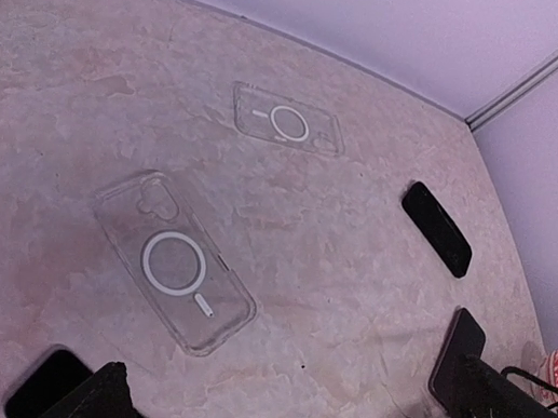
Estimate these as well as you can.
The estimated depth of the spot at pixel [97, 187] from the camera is 29.7 centimetres.
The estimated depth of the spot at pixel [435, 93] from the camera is 77.7 centimetres.
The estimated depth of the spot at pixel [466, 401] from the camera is 8.4 centimetres.
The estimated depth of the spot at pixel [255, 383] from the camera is 29.6 centimetres.
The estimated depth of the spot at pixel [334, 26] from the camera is 59.0 centimetres.
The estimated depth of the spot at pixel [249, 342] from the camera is 31.1 centimetres.
